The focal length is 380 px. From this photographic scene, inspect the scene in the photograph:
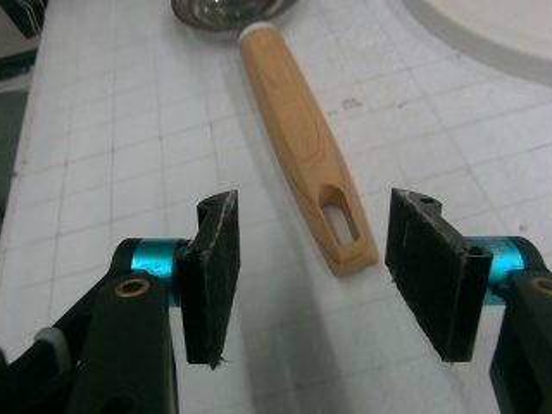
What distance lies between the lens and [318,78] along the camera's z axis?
17.6cm

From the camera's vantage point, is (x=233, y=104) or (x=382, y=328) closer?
(x=382, y=328)

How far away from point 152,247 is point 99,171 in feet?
0.350

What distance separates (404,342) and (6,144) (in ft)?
1.106

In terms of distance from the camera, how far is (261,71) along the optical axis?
6.18 inches

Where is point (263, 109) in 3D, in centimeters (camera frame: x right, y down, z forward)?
(-0.5, -4.0, 15.3)

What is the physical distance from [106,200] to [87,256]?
0.025 meters

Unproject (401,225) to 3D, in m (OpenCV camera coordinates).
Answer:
(0.028, 0.004, 0.083)

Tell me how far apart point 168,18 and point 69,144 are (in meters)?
0.099

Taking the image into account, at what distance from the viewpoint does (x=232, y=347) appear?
0.394 ft

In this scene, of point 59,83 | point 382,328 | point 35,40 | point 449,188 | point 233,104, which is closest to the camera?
point 382,328

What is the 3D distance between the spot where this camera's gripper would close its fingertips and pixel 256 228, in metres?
0.033

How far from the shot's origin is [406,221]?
8.0 cm

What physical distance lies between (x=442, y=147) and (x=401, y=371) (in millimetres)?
85

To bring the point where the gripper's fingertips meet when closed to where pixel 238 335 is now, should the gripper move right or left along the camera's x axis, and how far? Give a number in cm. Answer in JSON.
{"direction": "left", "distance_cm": 2.1}

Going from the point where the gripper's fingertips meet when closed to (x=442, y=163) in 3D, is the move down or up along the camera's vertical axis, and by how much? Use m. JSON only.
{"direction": "up", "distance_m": 0.025}

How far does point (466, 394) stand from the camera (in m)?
0.103

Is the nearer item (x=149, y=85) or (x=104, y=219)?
(x=104, y=219)

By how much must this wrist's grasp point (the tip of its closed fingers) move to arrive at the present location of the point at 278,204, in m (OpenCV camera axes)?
(-0.008, -0.009, 0.032)

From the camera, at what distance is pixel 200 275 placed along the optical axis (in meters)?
0.069

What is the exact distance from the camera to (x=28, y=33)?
4.710 feet

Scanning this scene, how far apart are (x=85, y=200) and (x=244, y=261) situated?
0.080m

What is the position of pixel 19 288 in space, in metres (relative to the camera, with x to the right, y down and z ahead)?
(-0.100, 0.032, 0.145)

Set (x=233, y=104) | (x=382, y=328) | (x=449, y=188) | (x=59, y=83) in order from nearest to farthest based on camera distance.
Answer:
(x=382, y=328)
(x=449, y=188)
(x=233, y=104)
(x=59, y=83)

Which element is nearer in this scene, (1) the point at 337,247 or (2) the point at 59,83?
(1) the point at 337,247

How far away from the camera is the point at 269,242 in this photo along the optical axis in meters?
0.137

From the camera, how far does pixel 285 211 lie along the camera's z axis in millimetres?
142
